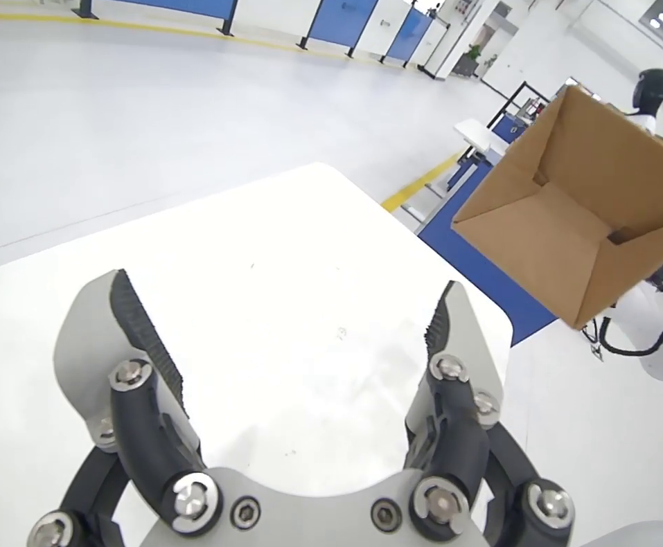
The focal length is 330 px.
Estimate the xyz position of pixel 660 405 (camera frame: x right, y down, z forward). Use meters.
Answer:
(2.879, 1.145, 2.785)

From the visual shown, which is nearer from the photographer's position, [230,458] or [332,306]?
[230,458]

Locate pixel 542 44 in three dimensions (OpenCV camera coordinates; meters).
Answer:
(3.533, -3.827, 5.533)

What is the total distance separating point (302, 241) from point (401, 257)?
9.15 inches

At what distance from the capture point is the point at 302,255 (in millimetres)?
560

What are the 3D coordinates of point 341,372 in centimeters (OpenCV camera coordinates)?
(1.3, 13.4, 44.3)

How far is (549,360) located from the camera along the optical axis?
7.602ft

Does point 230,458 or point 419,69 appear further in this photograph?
point 419,69

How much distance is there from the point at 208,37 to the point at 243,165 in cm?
191.9

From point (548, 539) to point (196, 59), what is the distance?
3.19 metres

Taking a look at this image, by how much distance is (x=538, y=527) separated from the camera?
2.62 inches

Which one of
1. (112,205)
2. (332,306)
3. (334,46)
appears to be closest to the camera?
(332,306)

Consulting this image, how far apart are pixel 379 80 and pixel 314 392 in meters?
5.34

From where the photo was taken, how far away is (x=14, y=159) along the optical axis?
3.912ft

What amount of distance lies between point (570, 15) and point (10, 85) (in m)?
7.34

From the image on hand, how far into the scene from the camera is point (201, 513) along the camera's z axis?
0.180 ft

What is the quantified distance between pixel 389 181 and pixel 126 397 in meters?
2.86

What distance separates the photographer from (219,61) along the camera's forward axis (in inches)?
105.82

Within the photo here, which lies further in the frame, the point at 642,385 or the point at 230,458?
the point at 642,385

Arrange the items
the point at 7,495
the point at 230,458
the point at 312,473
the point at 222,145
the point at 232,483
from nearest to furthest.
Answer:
the point at 232,483, the point at 7,495, the point at 230,458, the point at 312,473, the point at 222,145

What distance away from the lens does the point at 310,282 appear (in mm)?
528

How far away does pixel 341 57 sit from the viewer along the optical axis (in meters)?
4.72

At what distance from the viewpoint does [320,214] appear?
666 mm
